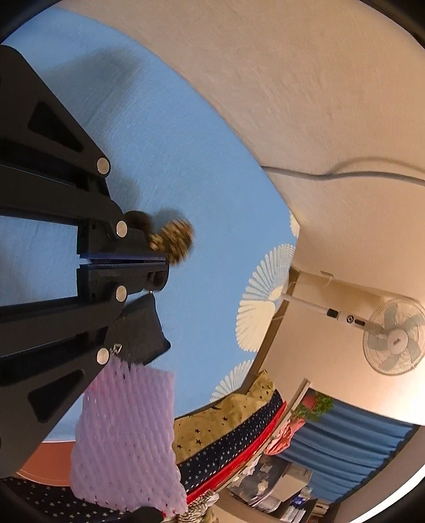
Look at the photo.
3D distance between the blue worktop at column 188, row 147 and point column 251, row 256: 208 millimeters
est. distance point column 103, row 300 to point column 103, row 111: 154 millimeters
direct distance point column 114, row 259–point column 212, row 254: 190 millimeters
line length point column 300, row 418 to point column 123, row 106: 2229 millimeters
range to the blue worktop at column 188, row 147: 187 millimeters
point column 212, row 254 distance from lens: 264 millimeters
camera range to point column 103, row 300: 68 millimeters
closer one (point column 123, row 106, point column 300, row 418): point column 123, row 106
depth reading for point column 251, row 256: 338 millimeters
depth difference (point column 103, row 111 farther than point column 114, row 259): 35 millimeters
